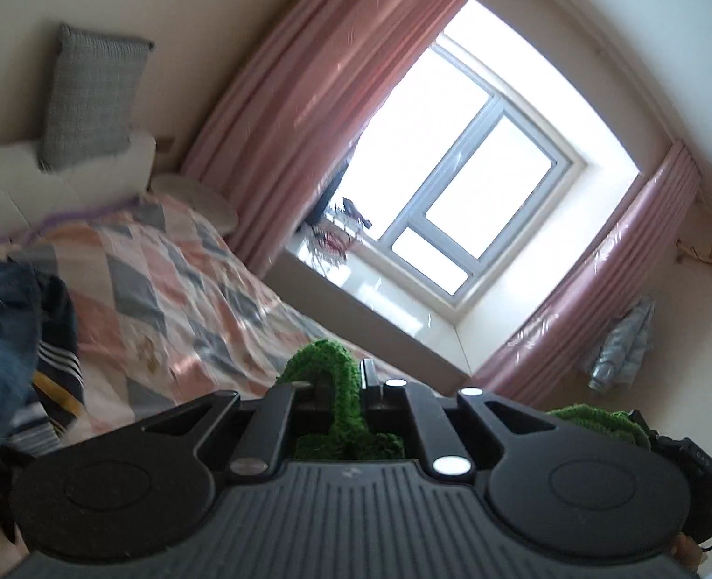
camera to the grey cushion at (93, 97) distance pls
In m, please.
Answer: 0.631 meters, roughly.
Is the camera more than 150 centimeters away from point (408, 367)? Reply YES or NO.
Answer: YES
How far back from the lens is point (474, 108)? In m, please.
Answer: Depth: 2.216 meters.
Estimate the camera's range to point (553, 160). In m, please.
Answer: Point (553, 160) sits about 2.318 meters away.
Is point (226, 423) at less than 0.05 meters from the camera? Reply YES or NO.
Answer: NO
